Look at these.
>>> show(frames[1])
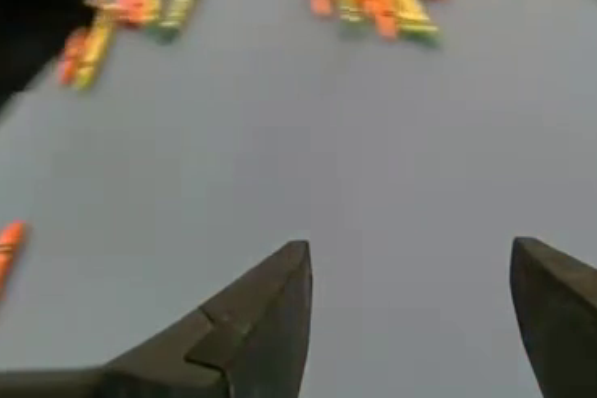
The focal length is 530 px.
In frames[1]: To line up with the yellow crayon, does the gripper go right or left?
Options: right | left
left

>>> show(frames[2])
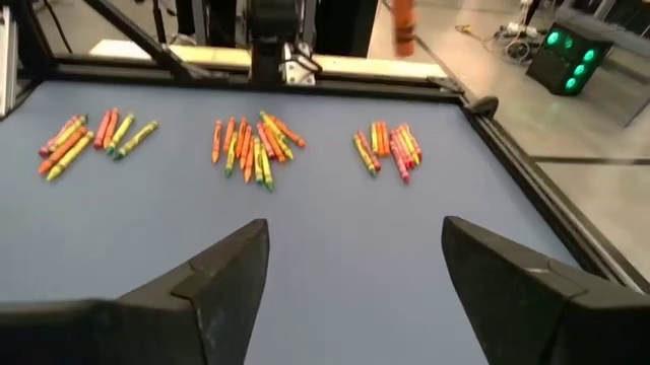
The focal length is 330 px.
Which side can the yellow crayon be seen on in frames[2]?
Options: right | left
left

